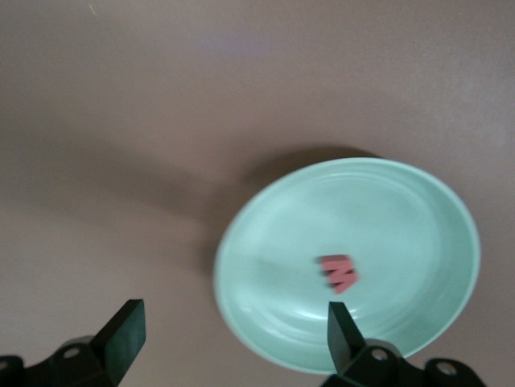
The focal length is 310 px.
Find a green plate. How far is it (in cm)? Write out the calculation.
Position in the image: (242, 241)
Edge pixels: (214, 292), (478, 234)
Size in pixels = sqrt((478 - 214)^2 + (292 - 234)^2) = 270 px
Physical size ≈ 19.8 cm
Distance = focal length * physical size / size in pixels = 310 * 19.8 / 270 = 22.7 cm
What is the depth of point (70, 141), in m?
0.224
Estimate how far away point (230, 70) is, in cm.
20.6
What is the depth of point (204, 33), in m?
0.198
